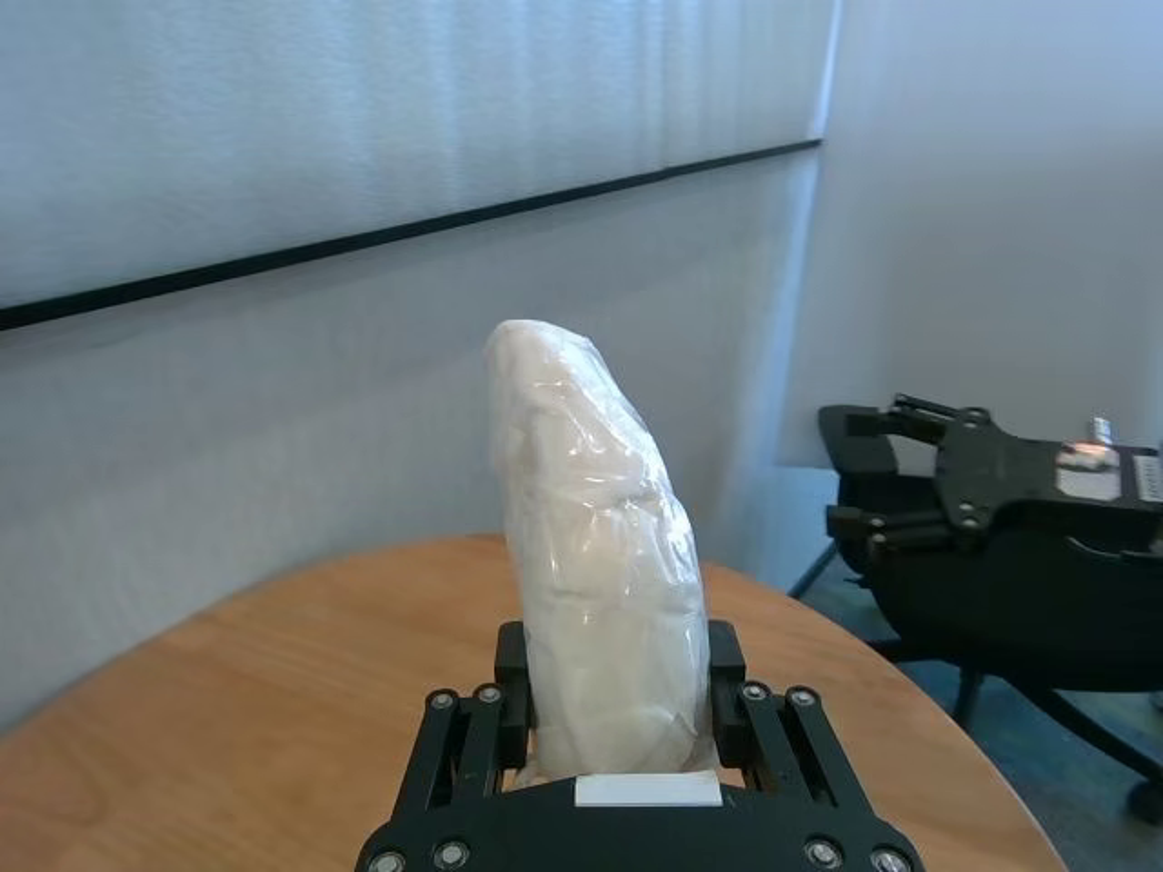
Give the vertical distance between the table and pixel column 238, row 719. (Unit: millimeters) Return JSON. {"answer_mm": 0}
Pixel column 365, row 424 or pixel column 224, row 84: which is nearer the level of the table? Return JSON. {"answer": "pixel column 365, row 424"}
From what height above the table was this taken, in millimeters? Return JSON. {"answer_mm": 339}
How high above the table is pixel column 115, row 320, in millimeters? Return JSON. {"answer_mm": 223}
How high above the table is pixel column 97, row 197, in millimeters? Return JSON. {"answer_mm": 296}
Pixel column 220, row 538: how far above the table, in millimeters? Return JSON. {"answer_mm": 48}
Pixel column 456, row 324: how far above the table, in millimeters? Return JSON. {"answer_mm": 141}
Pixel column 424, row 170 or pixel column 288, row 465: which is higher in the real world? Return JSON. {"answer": "pixel column 424, row 170"}
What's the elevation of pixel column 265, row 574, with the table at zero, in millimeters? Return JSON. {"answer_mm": 0}
